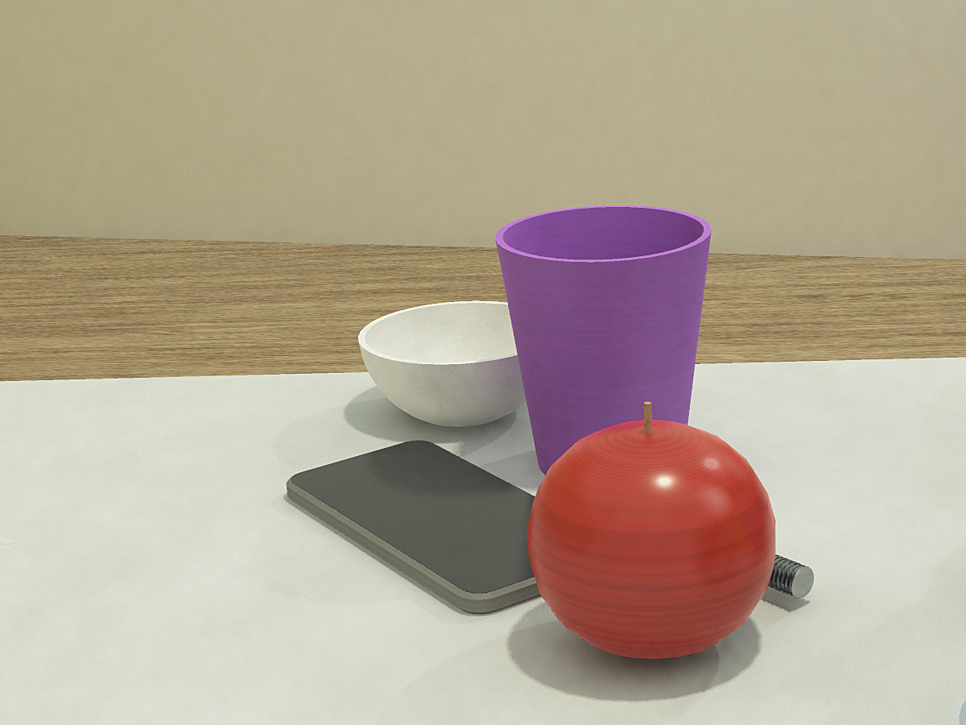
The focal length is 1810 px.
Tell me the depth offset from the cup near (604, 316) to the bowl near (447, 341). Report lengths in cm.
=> 16.0cm
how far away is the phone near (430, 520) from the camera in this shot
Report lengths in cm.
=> 70.1cm
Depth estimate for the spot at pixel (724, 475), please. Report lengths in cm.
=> 57.8cm
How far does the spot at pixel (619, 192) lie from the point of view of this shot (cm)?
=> 348.9cm
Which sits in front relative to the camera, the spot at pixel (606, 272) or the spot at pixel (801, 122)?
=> the spot at pixel (606, 272)
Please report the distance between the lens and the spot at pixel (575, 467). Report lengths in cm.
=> 58.5cm
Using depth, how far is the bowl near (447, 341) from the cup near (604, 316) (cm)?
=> 17.2cm
